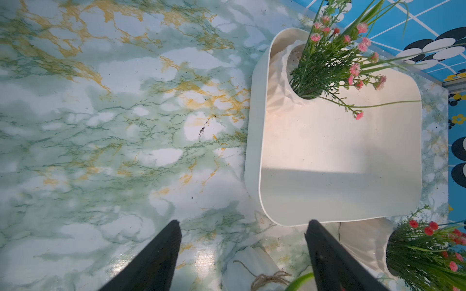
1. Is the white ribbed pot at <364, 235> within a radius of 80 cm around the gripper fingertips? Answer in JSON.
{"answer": true}
